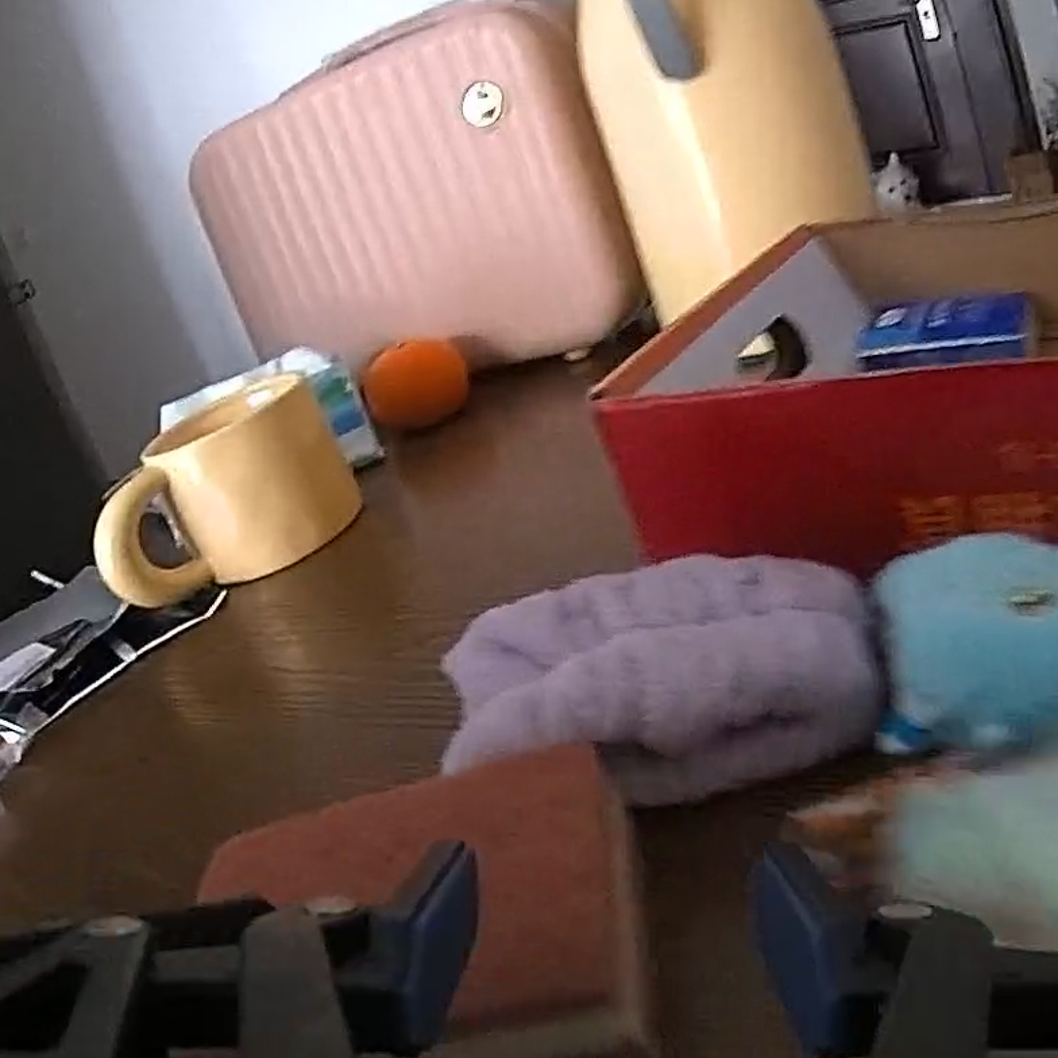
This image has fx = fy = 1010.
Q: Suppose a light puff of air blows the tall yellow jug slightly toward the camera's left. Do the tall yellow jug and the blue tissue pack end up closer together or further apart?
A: Further apart.
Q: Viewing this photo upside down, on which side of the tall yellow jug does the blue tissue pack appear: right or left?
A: Left.
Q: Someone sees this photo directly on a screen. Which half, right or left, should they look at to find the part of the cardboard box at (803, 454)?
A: Right.
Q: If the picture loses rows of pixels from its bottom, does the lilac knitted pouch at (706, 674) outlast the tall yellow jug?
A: No.
